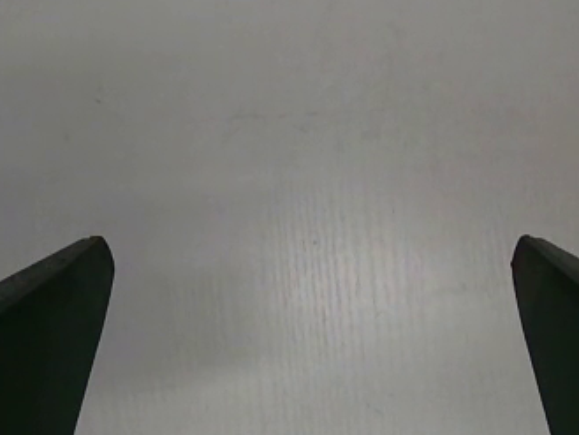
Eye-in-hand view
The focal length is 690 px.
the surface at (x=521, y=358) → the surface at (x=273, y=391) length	119 mm
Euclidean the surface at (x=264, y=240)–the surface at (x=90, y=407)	97 mm
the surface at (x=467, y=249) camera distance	320 mm
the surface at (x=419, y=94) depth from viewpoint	318 mm
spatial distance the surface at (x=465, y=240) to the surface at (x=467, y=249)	4 mm
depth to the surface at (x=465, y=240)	320 mm
